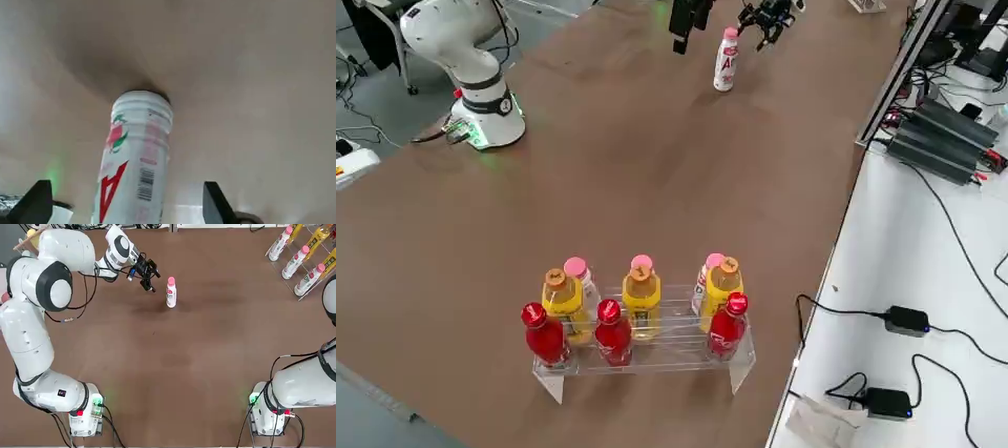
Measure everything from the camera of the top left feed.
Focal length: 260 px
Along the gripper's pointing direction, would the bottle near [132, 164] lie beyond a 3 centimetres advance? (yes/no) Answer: Yes.
